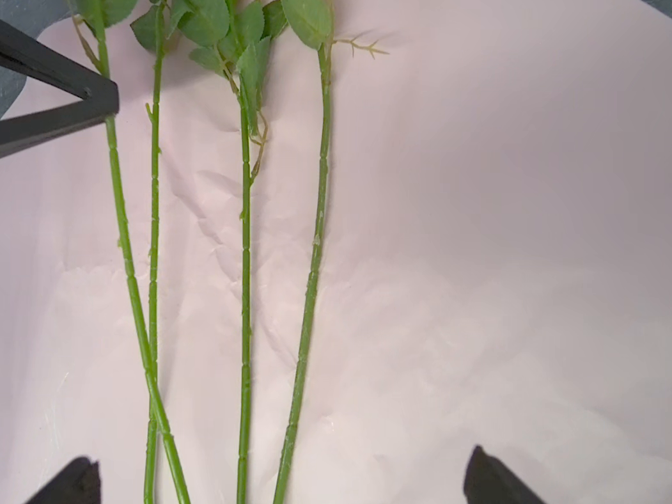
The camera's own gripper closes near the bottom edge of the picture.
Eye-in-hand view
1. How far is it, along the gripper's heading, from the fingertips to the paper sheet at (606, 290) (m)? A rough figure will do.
0.11 m forward.
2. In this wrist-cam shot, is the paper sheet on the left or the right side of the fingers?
The answer is right.
